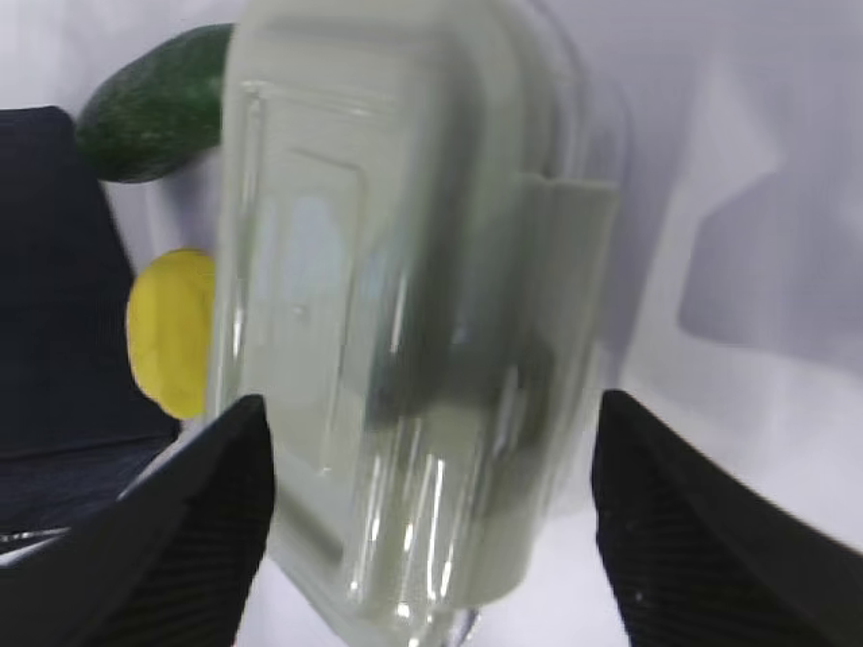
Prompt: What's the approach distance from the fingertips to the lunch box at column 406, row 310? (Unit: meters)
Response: 0.010 m

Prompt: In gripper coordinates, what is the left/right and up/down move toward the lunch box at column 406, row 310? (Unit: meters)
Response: left by 0.004 m, up by 0.021 m

